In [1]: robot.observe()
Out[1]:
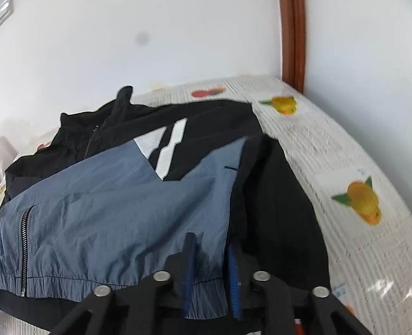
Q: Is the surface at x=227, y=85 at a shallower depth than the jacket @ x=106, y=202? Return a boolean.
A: False
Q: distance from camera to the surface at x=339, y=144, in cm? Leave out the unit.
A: 26.3
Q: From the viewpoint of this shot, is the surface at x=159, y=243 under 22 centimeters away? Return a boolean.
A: True
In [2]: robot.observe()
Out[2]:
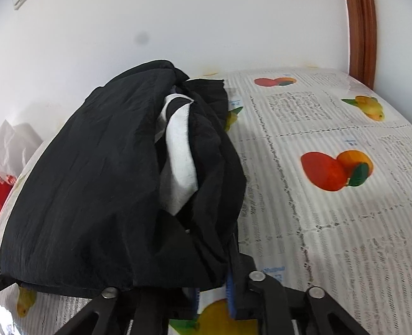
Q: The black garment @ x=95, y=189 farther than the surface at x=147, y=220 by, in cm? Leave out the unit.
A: 3.2
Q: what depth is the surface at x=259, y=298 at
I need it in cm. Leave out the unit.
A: 6.3
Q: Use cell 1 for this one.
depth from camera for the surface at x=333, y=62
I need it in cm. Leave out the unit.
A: 33.2
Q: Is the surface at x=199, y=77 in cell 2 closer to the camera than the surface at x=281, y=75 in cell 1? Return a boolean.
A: True
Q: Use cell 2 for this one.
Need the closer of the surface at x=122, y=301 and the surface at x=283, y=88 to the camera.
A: surface at x=122, y=301
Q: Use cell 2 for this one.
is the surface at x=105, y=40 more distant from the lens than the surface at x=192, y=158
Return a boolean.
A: True
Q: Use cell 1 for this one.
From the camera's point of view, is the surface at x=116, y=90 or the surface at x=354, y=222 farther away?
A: surface at x=116, y=90
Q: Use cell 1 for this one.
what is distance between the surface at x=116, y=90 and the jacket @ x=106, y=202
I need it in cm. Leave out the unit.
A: 42.6
